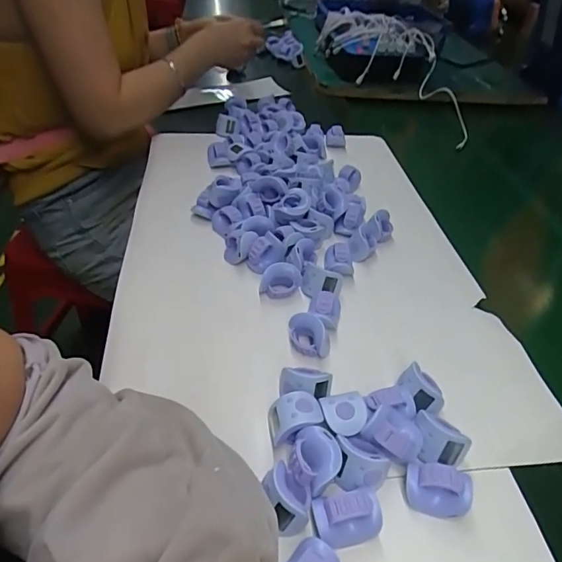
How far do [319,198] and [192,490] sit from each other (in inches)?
14.19

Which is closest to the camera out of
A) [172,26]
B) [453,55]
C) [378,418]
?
[378,418]

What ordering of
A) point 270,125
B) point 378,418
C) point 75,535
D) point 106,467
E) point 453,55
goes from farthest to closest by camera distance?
1. point 453,55
2. point 270,125
3. point 378,418
4. point 106,467
5. point 75,535

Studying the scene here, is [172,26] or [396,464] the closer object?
[396,464]

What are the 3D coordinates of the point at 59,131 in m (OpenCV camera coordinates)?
(-0.332, -0.224, 0.684)

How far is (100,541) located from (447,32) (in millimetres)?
1151

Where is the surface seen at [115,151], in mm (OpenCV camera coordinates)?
(-270, -211, 746)

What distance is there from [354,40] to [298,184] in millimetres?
460

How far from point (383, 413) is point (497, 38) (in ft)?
4.606

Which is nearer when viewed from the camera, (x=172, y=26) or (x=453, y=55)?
(x=172, y=26)

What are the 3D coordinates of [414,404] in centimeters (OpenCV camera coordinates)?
(10.3, 9.5, 35.1)

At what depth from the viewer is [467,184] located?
1.151m

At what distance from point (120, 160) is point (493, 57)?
90.8 centimetres

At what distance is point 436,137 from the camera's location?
101.6 centimetres

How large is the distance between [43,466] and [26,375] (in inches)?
2.29

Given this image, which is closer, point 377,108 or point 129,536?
point 129,536

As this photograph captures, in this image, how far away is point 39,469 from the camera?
24.4cm

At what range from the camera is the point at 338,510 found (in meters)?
0.278

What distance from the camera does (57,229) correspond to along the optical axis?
0.776 m

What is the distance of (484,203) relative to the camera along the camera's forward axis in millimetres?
1200

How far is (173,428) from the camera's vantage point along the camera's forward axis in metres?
0.283

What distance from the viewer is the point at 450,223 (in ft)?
4.135

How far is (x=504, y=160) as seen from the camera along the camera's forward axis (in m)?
1.091
